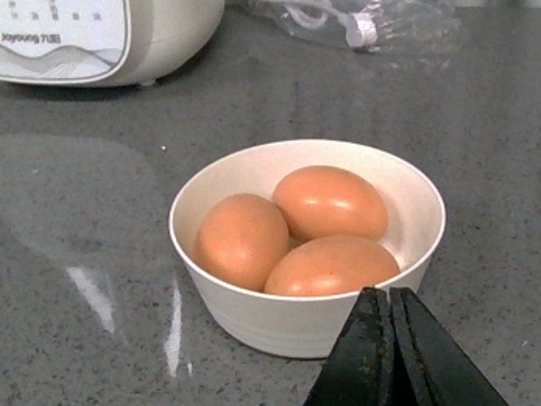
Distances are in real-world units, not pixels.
Give an estimate of the distance between the spot at pixel x=89, y=50 and the spot at pixel x=273, y=217. No need to be exact. -> about 24 centimetres
How far back from the lens is the spot at pixel x=273, y=397? No need to be exact. -> about 24 centimetres
Quick one: depth of the spot at pixel x=27, y=130? No need to be exact. -> about 45 centimetres
Give me the range from the camera to the spot at pixel x=89, y=50. No need to be exact. -> about 44 centimetres
What depth would a depth sensor at the camera report for the spot at pixel x=108, y=52? No need to be exact. -> about 44 centimetres
Camera distance of the spot at pixel x=273, y=217? No need to be exact. -> about 27 centimetres
